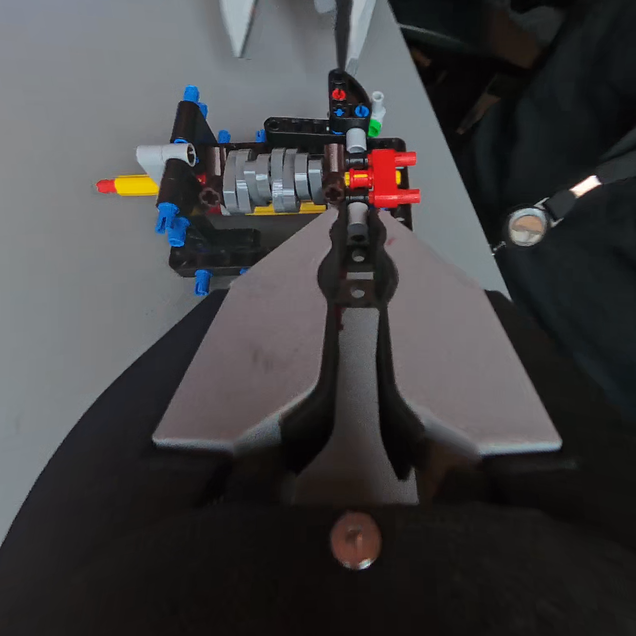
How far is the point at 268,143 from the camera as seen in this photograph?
149mm

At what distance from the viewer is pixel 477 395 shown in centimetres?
7.2

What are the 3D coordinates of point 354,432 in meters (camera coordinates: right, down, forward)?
(0.015, 0.042, 0.169)

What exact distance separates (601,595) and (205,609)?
43 mm

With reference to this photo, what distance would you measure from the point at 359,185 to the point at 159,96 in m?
0.120

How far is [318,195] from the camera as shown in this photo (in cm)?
13.8

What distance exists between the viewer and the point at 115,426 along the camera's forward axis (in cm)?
7.4

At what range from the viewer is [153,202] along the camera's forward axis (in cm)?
17.1

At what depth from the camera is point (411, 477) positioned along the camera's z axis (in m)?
0.170

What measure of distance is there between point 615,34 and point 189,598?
0.341 metres

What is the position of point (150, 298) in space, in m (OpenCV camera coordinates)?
(-0.060, -0.009, 0.159)

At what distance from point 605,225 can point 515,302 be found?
7.6cm

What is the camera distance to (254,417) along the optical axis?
0.073 meters

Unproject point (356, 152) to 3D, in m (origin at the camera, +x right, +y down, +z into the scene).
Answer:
(0.014, -0.059, 0.139)

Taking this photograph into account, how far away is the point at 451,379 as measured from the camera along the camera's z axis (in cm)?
7.5

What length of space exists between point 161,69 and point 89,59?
3.0cm

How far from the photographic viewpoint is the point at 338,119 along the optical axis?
0.138m

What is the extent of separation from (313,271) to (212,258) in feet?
0.196
